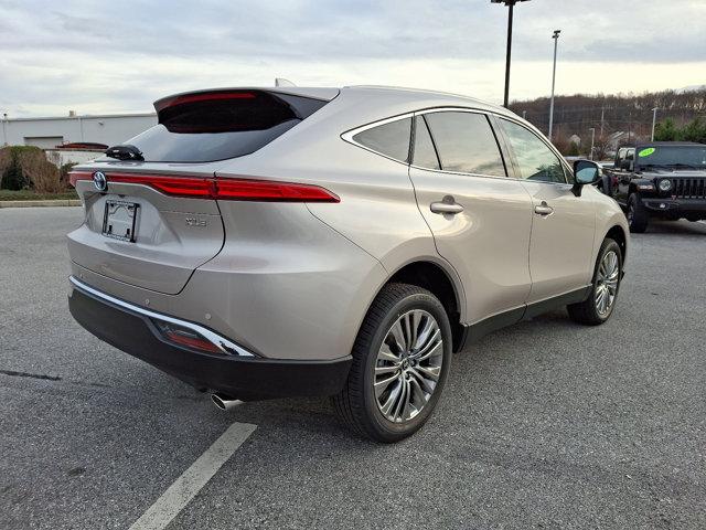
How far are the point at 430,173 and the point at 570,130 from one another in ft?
243

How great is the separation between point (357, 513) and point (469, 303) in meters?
1.36

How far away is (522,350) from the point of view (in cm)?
436

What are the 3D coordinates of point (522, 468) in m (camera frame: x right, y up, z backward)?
(0.80, -0.96, -2.74)

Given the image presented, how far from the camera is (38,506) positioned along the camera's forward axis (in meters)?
2.45

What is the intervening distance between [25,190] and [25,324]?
14991mm

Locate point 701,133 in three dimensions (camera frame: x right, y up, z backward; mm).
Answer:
(19717, 7468, -32719)

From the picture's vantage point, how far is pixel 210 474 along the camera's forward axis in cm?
269

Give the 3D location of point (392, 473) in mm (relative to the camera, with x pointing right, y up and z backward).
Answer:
(184, -975, -2707)

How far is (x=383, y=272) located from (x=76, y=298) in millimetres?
1707

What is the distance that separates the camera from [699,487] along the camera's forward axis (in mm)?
2584

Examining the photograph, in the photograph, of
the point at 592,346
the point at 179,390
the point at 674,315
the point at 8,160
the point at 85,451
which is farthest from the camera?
the point at 8,160

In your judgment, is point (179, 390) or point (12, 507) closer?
point (12, 507)

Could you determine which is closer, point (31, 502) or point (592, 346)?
point (31, 502)

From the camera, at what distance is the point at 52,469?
8.93 ft

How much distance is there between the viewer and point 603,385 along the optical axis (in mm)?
3699

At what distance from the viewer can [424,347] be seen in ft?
9.95

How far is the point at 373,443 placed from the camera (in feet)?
9.74

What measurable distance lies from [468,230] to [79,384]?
8.53ft

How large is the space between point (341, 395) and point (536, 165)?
2348mm

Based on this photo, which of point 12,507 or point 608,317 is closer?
point 12,507

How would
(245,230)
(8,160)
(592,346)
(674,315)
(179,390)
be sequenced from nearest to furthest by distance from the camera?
(245,230)
(179,390)
(592,346)
(674,315)
(8,160)

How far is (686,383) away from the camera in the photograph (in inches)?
147
